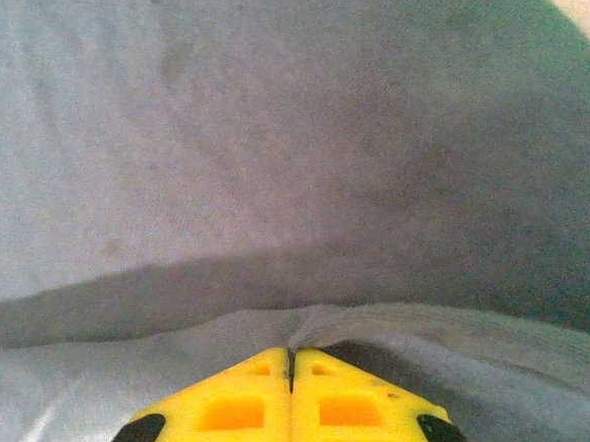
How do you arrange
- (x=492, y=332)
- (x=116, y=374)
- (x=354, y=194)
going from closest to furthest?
1. (x=492, y=332)
2. (x=354, y=194)
3. (x=116, y=374)

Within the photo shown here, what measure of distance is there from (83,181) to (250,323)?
0.296 feet

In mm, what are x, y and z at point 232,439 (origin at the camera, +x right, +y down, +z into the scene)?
(-9, 32, 58)

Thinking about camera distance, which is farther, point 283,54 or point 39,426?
point 39,426

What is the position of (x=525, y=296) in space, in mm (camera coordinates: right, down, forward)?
(61, 20, 106)

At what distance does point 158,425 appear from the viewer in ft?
0.199

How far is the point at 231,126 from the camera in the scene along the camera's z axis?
0.419 ft

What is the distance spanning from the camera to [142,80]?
0.450 feet

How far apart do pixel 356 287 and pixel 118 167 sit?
98 mm

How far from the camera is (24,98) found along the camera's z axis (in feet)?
0.528

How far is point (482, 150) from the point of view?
102mm

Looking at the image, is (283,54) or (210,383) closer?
(210,383)

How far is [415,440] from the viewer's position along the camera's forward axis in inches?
2.24

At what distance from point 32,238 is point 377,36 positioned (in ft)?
0.551

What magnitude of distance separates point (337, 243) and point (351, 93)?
4.4 cm

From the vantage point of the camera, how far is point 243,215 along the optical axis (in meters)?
0.133

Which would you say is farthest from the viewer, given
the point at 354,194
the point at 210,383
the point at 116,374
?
the point at 116,374

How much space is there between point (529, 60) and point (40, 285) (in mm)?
206

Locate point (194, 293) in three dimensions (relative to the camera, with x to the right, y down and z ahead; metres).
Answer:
(-0.037, 0.027, 0.149)

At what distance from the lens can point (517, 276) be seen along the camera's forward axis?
105 millimetres

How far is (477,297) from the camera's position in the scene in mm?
111

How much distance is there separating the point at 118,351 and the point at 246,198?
81 millimetres
